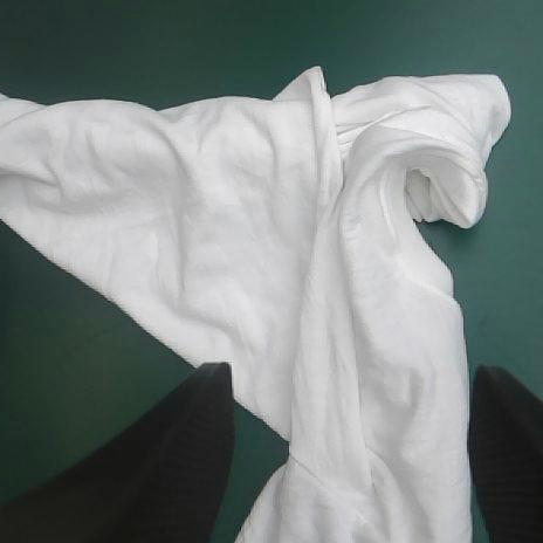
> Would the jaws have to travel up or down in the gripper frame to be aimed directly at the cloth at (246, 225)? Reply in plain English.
In the end effector's frame, the vertical direction toward the cloth at (246, 225) is down.
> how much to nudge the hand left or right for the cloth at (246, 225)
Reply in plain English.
For the cloth at (246, 225): 6.6 centimeters to the left.
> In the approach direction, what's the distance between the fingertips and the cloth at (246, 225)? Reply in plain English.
25.5 centimeters from the fingertips.
